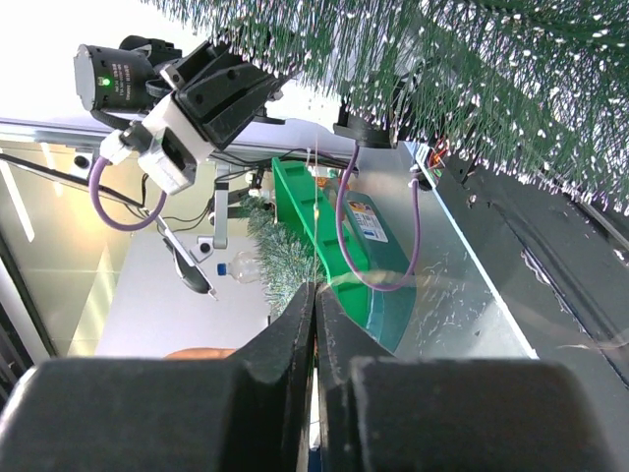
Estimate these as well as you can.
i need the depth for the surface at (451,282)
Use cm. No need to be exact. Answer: approximately 49 cm
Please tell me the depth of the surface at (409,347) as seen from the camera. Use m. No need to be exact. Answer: approximately 0.58 m
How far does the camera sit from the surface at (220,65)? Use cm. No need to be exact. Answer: approximately 31 cm
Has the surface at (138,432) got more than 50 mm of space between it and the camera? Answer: no
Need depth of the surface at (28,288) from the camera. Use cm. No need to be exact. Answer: approximately 334 cm
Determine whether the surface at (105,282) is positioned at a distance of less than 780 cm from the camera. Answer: yes
